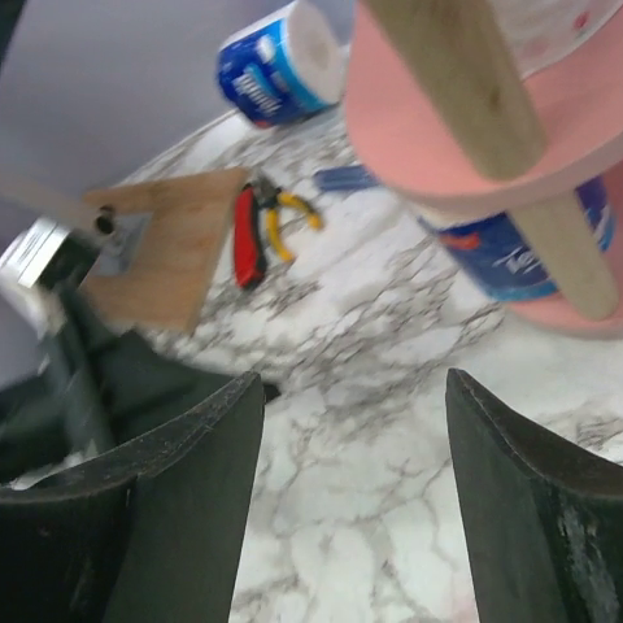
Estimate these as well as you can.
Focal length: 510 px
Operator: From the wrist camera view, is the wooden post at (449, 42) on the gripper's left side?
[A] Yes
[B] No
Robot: [B] No
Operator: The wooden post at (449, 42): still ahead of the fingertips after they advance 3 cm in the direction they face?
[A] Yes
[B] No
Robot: [A] Yes
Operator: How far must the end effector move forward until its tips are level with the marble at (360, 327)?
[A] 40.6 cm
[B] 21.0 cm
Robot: [B] 21.0 cm
